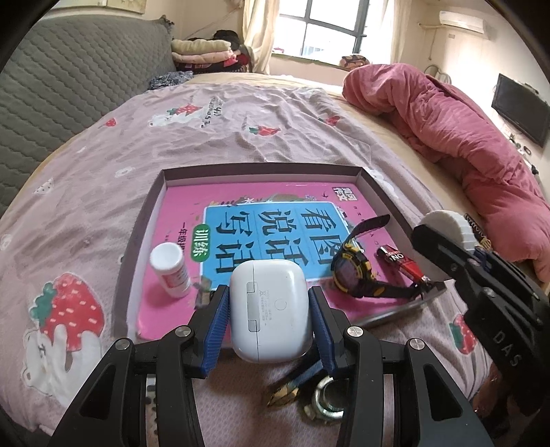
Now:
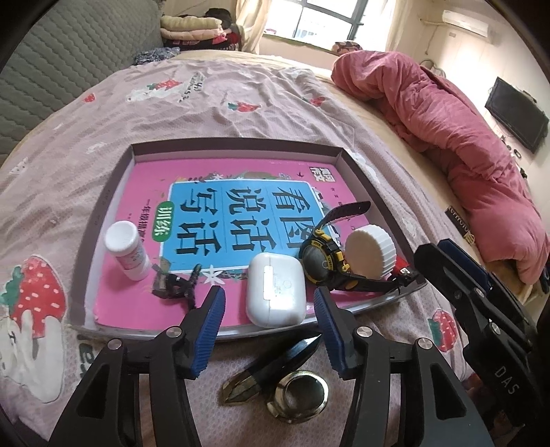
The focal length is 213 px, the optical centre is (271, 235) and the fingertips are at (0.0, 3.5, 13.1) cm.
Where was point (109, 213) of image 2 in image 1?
[146, 234]
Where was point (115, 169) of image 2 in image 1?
[149, 193]
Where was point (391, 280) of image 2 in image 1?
[413, 286]
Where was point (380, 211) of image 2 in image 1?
[399, 224]
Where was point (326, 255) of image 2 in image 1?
[356, 265]
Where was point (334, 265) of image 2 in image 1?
[363, 274]
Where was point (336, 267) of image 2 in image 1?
[365, 276]
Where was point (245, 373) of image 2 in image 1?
[286, 379]
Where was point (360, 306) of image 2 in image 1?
[387, 312]
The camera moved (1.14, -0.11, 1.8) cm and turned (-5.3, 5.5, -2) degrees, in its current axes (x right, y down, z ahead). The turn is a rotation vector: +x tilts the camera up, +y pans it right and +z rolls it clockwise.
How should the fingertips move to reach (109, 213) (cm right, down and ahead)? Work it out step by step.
In image 1: (146, 234)
Lens distortion: too large to triangulate
Depth ≈ 16.8 cm
Right of the camera ≈ -16.4 cm
Down from the camera ≈ -2.3 cm
Offset = (right, down, depth) − fingertips = (-16.4, -2.3, 16.8) − (0.0, 3.5, 13.1) = (-16.4, -5.8, 3.7) cm
Is that point where the fingertips would close? no
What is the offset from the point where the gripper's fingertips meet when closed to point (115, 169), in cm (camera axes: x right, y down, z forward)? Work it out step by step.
In image 1: (149, 193)
Lens distortion: too large to triangulate
Depth ≈ 18.0 cm
Right of the camera ≈ -17.3 cm
Down from the camera ≈ -7.4 cm
Offset = (right, down, depth) − fingertips = (-17.3, -7.4, 18.0) − (0.0, 3.5, 13.1) = (-17.3, -10.9, 4.9) cm
Is that point where the fingertips would close? no
